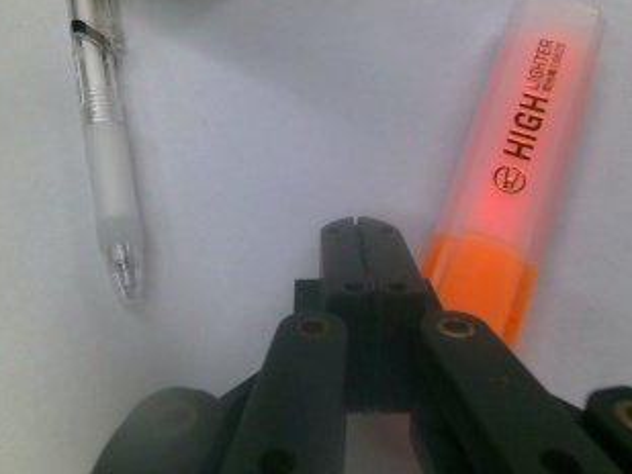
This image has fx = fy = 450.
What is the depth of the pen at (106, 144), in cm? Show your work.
True span ≈ 1.2 cm
Endpoints: (85, 146), (128, 142)
Span in the image = √((128 - 85)² + (146 - 142)²) = 43 px
Distance = focal length · true span / span in the image = 450 · 1.2 / 43 = 12.6 cm
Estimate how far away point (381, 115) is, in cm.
12.9
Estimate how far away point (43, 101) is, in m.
0.14
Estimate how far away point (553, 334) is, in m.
0.10
